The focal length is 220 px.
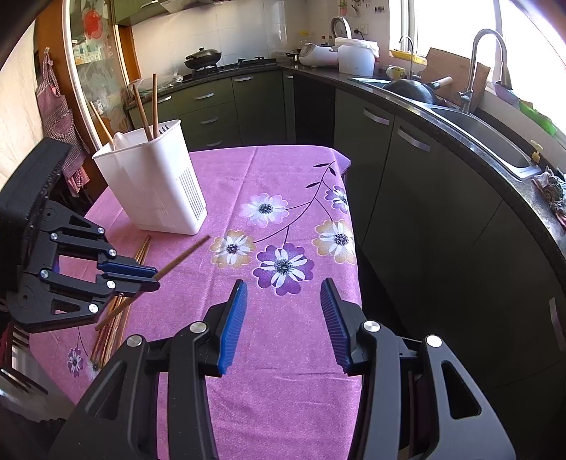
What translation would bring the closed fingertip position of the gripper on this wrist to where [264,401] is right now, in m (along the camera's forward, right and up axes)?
(0.031, -0.016, -0.121)

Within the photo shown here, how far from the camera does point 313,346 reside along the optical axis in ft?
0.640

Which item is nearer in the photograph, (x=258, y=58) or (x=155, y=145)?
(x=155, y=145)

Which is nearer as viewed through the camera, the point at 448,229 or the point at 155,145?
the point at 155,145

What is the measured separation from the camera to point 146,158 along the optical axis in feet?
0.650

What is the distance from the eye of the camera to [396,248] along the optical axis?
0.726 meters

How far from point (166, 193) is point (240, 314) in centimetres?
20.2

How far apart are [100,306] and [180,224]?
0.603 ft

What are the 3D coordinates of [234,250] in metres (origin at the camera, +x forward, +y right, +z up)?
(0.282, -0.062, -0.023)

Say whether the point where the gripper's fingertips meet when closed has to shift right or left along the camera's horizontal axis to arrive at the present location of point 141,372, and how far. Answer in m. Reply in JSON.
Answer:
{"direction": "left", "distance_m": 0.050}

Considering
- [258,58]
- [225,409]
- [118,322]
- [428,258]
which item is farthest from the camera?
[258,58]

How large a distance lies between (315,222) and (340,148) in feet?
2.592

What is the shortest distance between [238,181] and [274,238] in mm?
154

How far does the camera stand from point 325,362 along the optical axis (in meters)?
0.182

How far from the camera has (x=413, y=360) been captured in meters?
0.060

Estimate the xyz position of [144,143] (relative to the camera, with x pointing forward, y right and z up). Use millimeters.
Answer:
(183, -144, 95)

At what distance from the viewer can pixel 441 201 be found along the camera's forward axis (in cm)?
45.1

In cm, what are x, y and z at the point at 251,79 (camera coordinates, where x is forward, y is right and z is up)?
(136.7, -22.7, 119.2)

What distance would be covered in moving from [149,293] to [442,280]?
0.694 metres

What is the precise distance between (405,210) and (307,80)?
928 millimetres

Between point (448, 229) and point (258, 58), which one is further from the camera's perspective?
point (258, 58)

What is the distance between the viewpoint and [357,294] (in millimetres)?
233

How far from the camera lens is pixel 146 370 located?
57mm

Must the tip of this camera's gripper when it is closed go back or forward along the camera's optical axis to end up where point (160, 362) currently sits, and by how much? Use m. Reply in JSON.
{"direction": "back", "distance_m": 0.068}

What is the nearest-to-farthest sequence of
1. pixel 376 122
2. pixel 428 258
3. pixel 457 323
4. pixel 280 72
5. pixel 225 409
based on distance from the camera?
pixel 225 409 < pixel 457 323 < pixel 428 258 < pixel 376 122 < pixel 280 72

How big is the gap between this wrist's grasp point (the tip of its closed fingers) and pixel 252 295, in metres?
0.118

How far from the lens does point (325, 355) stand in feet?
0.614
